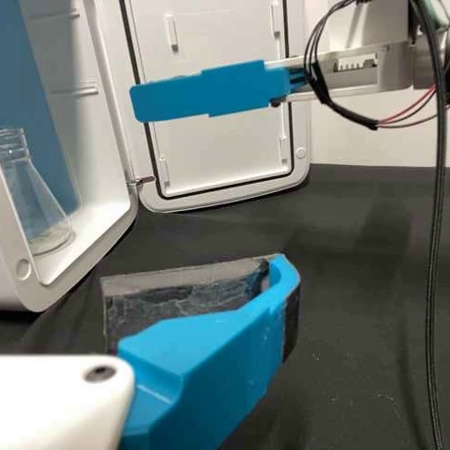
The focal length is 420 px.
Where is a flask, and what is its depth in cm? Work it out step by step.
Location: (28, 197)
Endpoints: (12, 128), (54, 248)
Span in the image = √((54 − 12)² + (248 − 128)²) = 127 px
Physical span ≈ 13.9 cm
Distance = focal length × physical span / span in the image = 420 × 13.9 / 127 = 46.0 cm
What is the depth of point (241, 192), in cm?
63.3
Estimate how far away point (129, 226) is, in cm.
59.1
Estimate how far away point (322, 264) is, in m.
0.441
